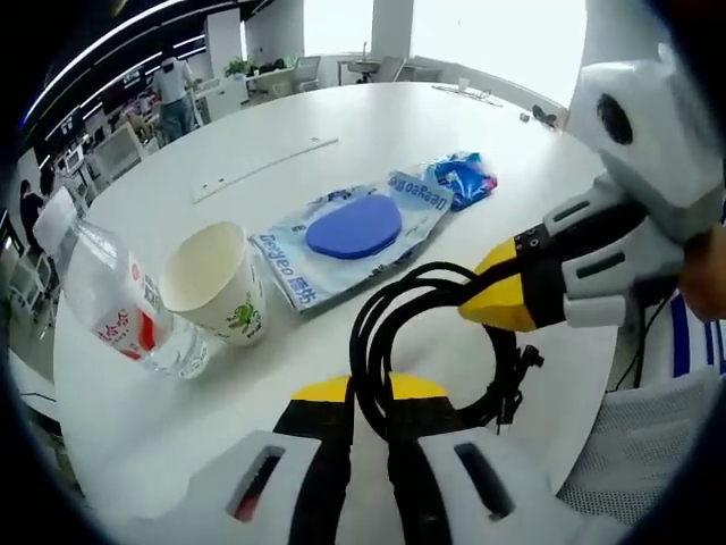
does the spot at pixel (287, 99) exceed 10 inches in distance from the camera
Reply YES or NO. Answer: YES.
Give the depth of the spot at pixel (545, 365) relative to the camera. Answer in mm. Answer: 165 millimetres.
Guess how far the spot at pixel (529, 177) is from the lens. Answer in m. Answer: 0.378 metres.
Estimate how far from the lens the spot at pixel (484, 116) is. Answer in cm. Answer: 66.3 centimetres.
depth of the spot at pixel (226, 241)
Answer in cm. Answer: 14.3 centimetres.
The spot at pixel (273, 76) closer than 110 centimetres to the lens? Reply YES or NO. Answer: NO.
